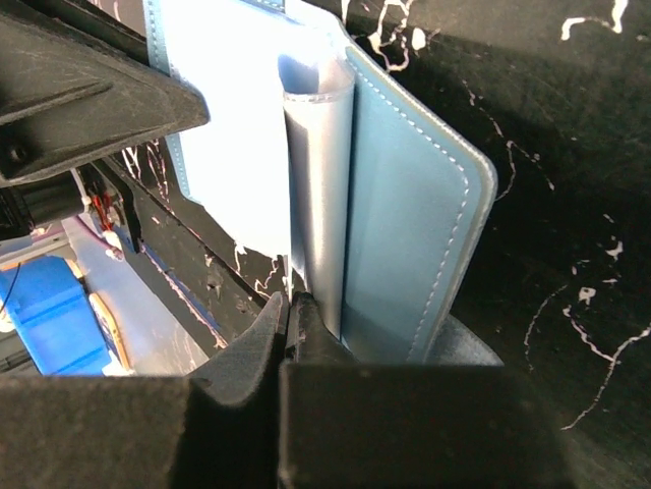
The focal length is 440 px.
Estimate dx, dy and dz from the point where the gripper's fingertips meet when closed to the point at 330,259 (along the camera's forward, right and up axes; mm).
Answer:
(-18, 13, 15)

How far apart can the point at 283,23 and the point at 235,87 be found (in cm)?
2.9

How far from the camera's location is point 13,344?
7.343 feet

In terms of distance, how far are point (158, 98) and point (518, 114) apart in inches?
4.86

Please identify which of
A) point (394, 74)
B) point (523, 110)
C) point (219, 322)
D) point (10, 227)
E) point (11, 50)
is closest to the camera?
point (523, 110)

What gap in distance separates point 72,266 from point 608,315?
0.830 m

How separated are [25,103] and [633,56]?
0.586 feet

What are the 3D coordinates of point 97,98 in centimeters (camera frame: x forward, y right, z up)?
(15.8, -8.4, 5.3)

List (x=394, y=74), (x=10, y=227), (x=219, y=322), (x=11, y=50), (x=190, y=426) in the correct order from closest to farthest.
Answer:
(x=190, y=426), (x=394, y=74), (x=11, y=50), (x=219, y=322), (x=10, y=227)

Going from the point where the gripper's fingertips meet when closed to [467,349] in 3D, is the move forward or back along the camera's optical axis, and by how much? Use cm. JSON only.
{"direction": "back", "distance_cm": 1.8}

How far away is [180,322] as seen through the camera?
0.381m

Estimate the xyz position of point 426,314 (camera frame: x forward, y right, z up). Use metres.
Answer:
(0.118, 0.027, -0.019)

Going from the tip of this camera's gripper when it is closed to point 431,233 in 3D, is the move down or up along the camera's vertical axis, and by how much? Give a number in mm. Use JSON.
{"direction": "up", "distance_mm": 22}

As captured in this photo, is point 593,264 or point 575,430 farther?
point 575,430

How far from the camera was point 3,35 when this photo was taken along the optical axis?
0.140 m

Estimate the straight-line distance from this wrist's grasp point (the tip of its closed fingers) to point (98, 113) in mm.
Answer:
101

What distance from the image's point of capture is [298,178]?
4.66 inches

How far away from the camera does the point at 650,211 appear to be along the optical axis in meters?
0.088

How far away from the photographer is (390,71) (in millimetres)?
120

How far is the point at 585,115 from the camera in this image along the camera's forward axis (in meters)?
0.089

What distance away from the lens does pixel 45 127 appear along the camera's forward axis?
163 mm

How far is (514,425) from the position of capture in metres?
0.031

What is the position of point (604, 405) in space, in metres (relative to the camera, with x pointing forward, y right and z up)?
(0.112, 0.070, -0.041)

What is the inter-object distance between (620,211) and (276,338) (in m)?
0.077

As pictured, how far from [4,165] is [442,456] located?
7.36 inches

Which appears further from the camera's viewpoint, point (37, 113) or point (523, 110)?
point (37, 113)

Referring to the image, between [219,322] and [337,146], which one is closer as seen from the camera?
[337,146]
